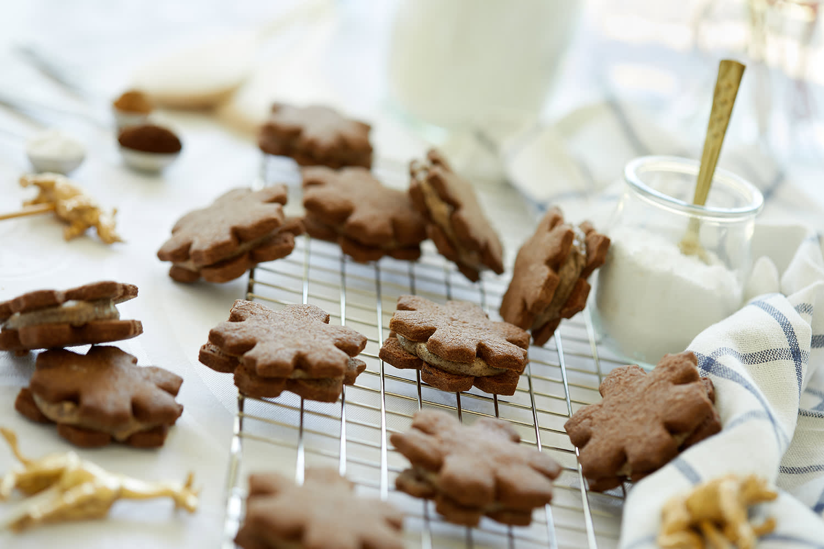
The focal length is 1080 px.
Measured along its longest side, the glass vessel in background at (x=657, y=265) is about 10 cm.
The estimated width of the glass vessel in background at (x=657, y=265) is 7 cm.
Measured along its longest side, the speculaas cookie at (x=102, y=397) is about 6 cm.
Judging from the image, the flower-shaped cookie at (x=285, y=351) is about 7 cm long.
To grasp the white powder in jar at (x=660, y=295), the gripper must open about 7 cm.
